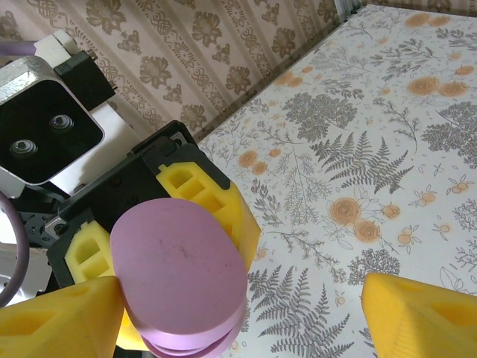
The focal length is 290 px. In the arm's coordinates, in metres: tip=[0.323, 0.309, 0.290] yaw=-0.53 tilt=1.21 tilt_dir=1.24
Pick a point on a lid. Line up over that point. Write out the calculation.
Lid: at (179, 276)
Going straight down, the gripper lands at: (244, 289)
Error right in the image: about -0.017 m
Error up in the image: about 0.003 m
Image right, in the arm's axes = (cos(yaw), sin(yaw)) = (cos(-0.53), sin(-0.53)) = (0.863, -0.506)
Image up, in the arm's axes = (-sin(yaw), cos(yaw)) = (0.506, 0.863)
Move = error right * image right + error up * image up = -0.017 * (0.863, -0.506) + 0.003 * (0.506, 0.863) = (-0.013, 0.011) m
Goal = tip + move = (0.323, 0.309) + (-0.013, 0.011) = (0.310, 0.320) m
Distance to move = sqrt((-0.013)^2 + 0.011^2) = 0.017 m
Lined up already (within 0.02 m)? 0.017 < 0.02, so yes
